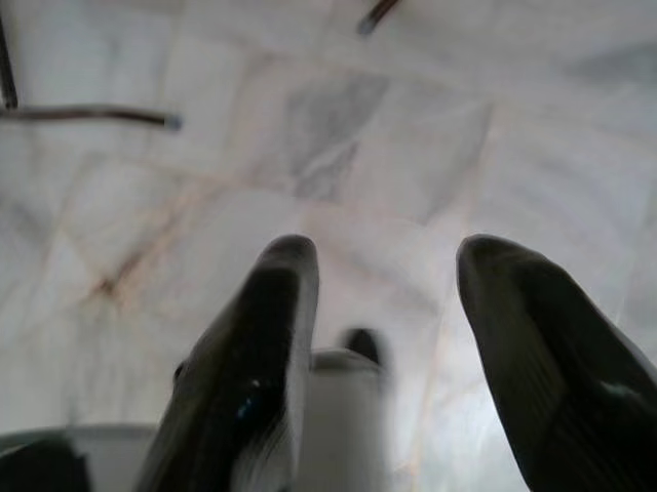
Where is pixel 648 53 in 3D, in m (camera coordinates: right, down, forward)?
(0.609, -0.346, 0.774)

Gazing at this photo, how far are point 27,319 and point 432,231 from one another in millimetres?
704

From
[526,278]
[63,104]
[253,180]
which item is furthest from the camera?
[63,104]

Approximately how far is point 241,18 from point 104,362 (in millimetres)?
690

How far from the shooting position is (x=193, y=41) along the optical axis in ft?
2.71

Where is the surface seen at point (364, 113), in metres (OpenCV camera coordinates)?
(0.068, -0.217, 0.719)

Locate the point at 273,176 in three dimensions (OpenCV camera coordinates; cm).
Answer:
(-9.0, -10.5, 71.1)

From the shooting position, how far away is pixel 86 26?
85.0 cm

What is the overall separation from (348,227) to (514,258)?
23.74 inches

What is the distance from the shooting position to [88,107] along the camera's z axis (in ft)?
2.70

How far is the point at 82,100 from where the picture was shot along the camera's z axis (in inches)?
32.59

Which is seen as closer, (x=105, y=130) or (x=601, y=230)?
(x=601, y=230)

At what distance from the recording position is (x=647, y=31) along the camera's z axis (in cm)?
79.2

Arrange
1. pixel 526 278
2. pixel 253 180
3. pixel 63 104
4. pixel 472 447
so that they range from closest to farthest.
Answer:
pixel 526 278 → pixel 472 447 → pixel 253 180 → pixel 63 104

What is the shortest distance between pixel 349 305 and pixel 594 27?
0.72 metres

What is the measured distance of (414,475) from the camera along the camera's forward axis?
23.88 inches

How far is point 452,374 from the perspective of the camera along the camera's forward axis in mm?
626

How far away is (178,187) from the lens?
0.74 metres

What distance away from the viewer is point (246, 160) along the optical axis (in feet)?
2.39

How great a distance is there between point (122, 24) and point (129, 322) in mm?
608

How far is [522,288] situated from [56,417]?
814 mm

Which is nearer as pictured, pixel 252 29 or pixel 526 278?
pixel 526 278

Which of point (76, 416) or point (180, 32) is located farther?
point (180, 32)
